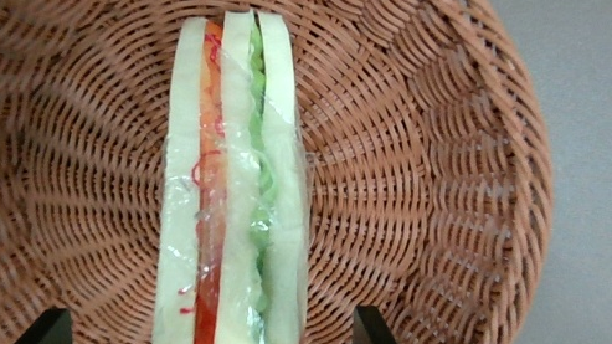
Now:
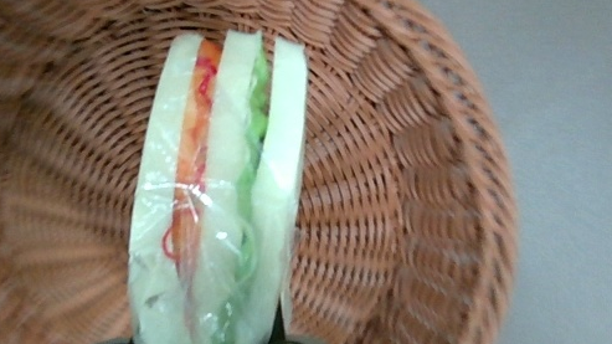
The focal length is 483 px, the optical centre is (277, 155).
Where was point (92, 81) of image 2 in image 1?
[100, 66]
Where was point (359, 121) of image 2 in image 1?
[371, 69]
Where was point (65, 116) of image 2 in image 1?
[77, 105]
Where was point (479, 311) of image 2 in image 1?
[523, 240]
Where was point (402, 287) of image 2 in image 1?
[438, 235]
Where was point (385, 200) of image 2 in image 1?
[409, 147]
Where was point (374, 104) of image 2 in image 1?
[384, 50]
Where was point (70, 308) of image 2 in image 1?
[106, 301]
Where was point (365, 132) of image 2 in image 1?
[379, 79]
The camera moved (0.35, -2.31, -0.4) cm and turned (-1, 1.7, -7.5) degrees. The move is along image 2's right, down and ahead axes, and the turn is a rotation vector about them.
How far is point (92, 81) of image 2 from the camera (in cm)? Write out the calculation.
In image 1: (100, 66)
Lens distortion: small
Corrected for the turn = (100, 66) rotated by (1, -1.7, 7.5) degrees = (97, 33)
Shift in y = 33 − 81 = -48 px
Pixels from centre = 33 − 155 = -122 px
Depth = (focal length × move down − pixels from centre × move ahead) / shift = (483 × (-2.31) − (-122) × (-0.4)) / (-48) = (-1115.73 − 48.8) / (-48) = -1164.53 / (-48) = 24.3 cm
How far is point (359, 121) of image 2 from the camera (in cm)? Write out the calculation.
In image 1: (371, 69)
Lens distortion: small
Corrected for the turn = (371, 69) rotated by (1, -1.7, 7.5) degrees = (367, 73)
Shift in y = 73 − 121 = -48 px
Pixels from centre = 73 − 155 = -82 px
Depth = (focal length × move down − pixels from centre × move ahead) / shift = (483 × (-2.31) − (-82) × (-0.4)) / (-48) = (-1115.73 − 32.8) / (-48) = -1148.53 / (-48) = 23.9 cm
